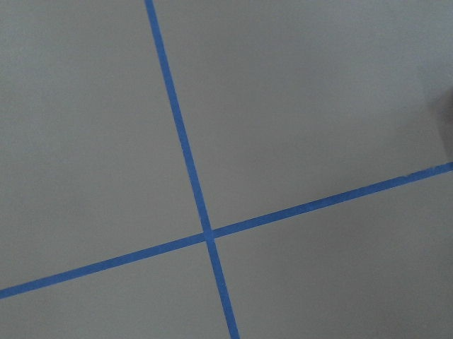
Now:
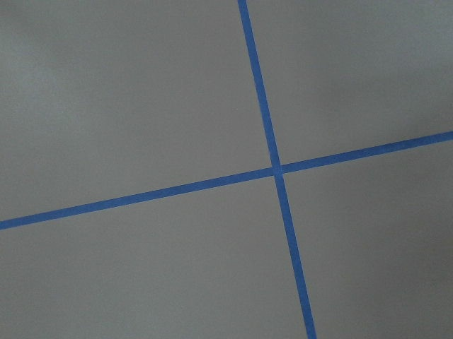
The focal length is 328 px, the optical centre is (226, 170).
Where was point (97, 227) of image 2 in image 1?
[31, 307]
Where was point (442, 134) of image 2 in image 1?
[366, 187]
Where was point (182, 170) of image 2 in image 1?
[114, 242]
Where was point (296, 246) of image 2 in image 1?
[233, 311]
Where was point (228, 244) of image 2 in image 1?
[164, 315]
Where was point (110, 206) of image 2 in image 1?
[43, 285]
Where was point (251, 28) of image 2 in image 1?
[174, 96]
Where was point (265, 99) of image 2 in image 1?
[192, 165]
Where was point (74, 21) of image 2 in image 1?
[0, 100]
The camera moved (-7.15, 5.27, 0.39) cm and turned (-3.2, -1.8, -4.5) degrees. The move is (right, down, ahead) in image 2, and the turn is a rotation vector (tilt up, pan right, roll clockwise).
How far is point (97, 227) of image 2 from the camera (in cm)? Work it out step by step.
In image 1: (31, 307)
Lens distortion: small
With the camera's turn undone = (31, 307) rotated by (3.2, 1.8, 4.5) degrees = (39, 269)
Disparity in x = 39 - 97 = -58 px
Pixels from centre = 39 - 226 = -187 px
Depth = (focal length * move right - pixels from centre * move ahead) / disparity = (328 * (-7.15) - (-187) * 0.39) / (-58) = (-2345.2 - (-72.93)) / (-58) = -2272.27 / (-58) = 39.2 cm
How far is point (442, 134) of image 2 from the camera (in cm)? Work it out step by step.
In image 1: (366, 187)
Lens distortion: small
With the camera's turn undone = (366, 187) rotated by (3.2, 1.8, 4.5) degrees = (377, 180)
Disparity in x = 377 - 442 = -65 px
Pixels from centre = 377 - 226 = 151 px
Depth = (focal length * move right - pixels from centre * move ahead) / disparity = (328 * (-7.15) - 151 * 0.39) / (-65) = (-2345.2 - 58.89) / (-65) = -2404.09 / (-65) = 37.0 cm
